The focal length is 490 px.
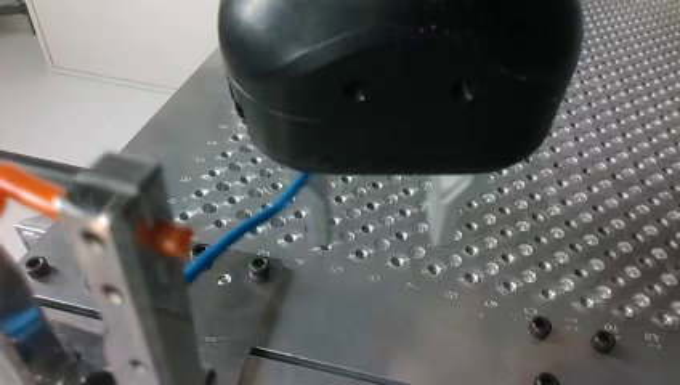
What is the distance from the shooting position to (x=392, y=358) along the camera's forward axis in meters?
0.220

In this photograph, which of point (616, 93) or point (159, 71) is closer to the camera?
point (616, 93)

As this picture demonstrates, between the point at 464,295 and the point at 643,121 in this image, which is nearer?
the point at 464,295

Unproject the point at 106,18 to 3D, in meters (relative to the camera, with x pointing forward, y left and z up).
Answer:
(1.477, 0.716, 0.557)

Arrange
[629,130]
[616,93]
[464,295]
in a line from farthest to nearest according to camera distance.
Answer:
[616,93] > [629,130] > [464,295]

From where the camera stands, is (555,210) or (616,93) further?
(616,93)

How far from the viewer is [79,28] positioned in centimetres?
151.5

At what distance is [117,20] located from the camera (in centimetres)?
147.6

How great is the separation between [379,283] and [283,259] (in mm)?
52

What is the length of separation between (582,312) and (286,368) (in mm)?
153

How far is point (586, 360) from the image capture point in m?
0.230

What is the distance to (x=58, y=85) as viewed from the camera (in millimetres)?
1589

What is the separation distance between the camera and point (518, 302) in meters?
0.251

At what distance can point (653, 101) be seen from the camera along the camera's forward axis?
429 mm

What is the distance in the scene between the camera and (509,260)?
274 millimetres

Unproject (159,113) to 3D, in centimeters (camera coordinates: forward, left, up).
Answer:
(34.3, 12.9, 6.3)

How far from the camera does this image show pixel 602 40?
20.59 inches

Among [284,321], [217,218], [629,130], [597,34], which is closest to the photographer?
[284,321]

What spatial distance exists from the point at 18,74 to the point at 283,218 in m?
1.748

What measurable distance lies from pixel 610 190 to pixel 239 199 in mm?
243

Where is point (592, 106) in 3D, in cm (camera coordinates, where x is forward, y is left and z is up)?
(41.4, -21.0, 8.1)

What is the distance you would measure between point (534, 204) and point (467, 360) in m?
0.128

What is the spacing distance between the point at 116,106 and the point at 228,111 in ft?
4.479
